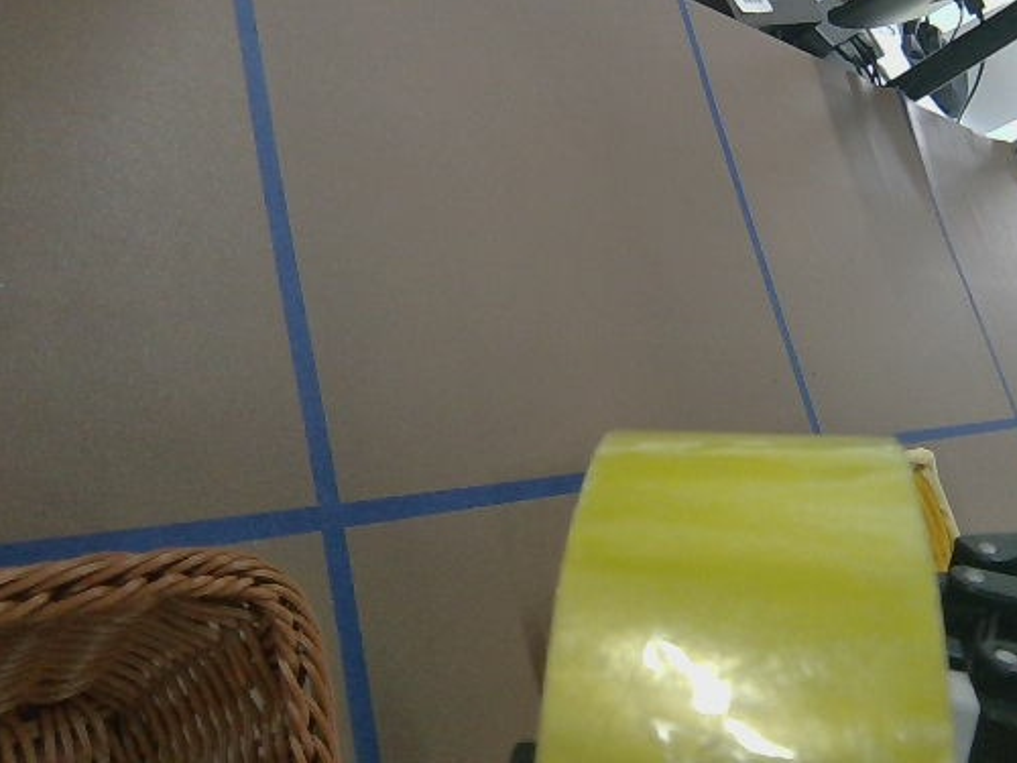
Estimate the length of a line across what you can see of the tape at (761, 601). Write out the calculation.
Real span ≈ 6.2 cm
Edges: (556, 598), (940, 598)
Span in pixels = 940 − 556 = 384 px
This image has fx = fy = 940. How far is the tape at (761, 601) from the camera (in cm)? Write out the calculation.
Depth = focal length × real span ÷ span in pixels = 940 × 6.2 ÷ 384 = 15.2 cm
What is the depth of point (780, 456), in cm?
18.5
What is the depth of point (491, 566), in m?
0.434
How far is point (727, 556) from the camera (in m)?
0.158
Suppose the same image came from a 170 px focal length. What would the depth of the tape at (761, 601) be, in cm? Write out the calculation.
Depth = focal length × real span ÷ span in pixels = 170 × 6.2 ÷ 384 = 2.7 cm
